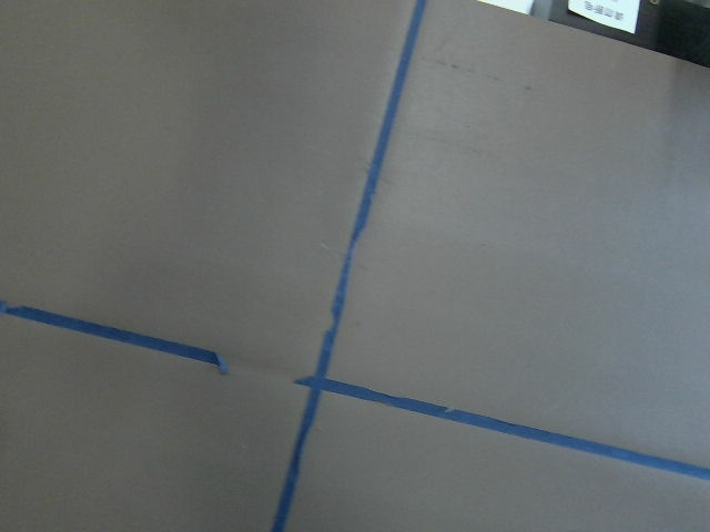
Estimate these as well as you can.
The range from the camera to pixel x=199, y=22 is 485 mm.
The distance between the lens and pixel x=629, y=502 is 452 mm.
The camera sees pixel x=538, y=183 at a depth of 492 mm.
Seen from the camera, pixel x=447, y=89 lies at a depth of 500 mm.
